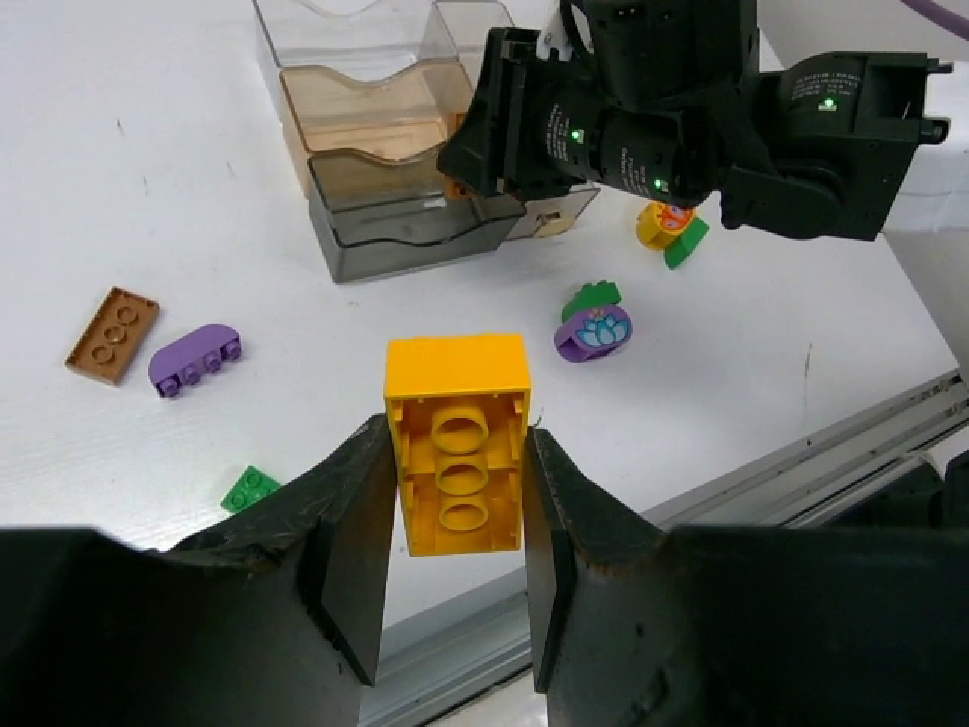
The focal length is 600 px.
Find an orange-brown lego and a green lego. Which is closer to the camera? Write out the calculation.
Orange-brown lego: pixel (106, 349), depth ≈ 40.0 cm
Green lego: pixel (600, 294), depth ≈ 52.2 cm
Comparison: 40.0 < 52.2
Closer: orange-brown lego
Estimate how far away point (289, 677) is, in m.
0.069
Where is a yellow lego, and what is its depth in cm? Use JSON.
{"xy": [456, 393], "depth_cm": 12.7}
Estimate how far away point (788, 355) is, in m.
0.613
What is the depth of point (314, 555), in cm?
7.6
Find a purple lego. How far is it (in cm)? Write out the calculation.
Location: (200, 352)
Opposite edges: (151, 381), (239, 333)
Size in pixels = √((239 - 151)² + (381 - 333)²) = 100 px
True size ≈ 6.3 cm
Depth = focal length · true size / size in pixels = 600 · 6.3 / 100 = 37.8 cm
